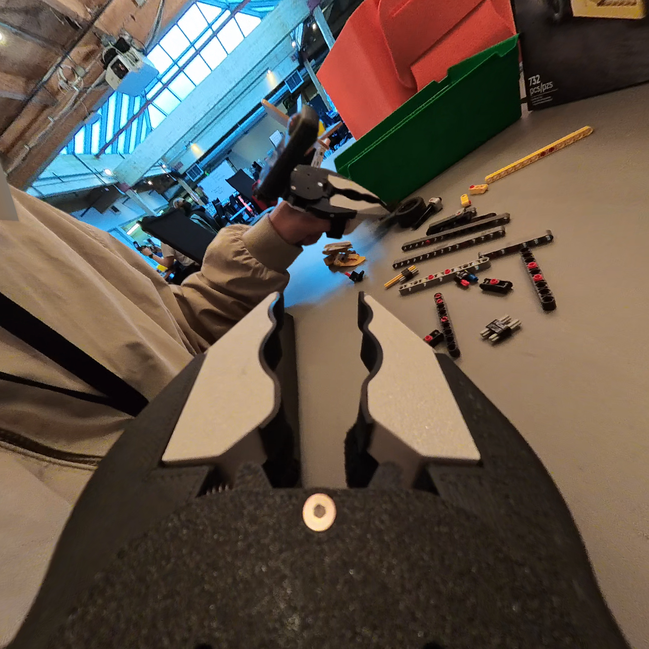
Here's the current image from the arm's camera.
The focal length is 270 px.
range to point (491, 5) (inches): 20.9
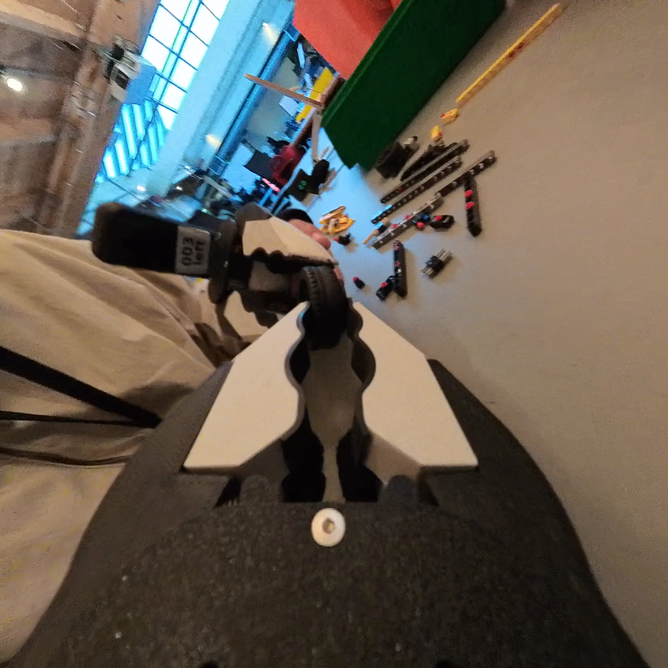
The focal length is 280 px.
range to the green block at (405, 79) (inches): 16.4
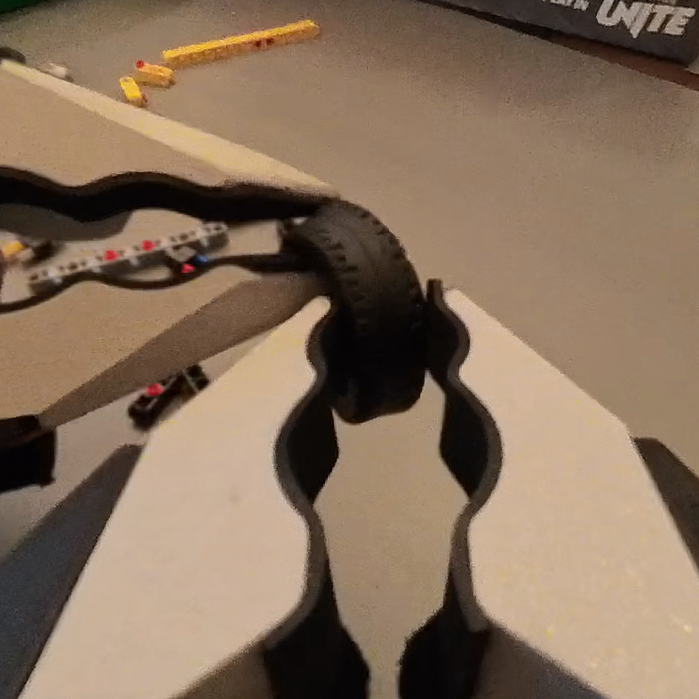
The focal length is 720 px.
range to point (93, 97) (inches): 5.3
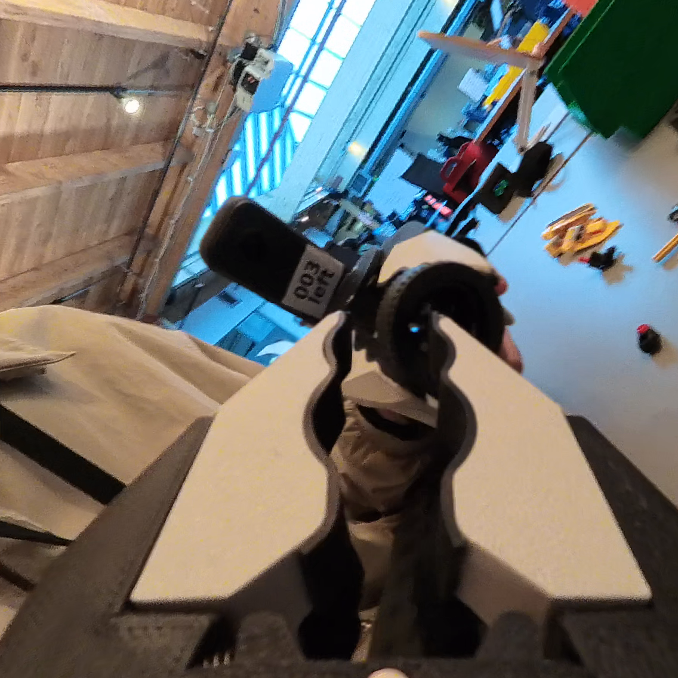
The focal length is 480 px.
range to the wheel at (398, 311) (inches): 6.2
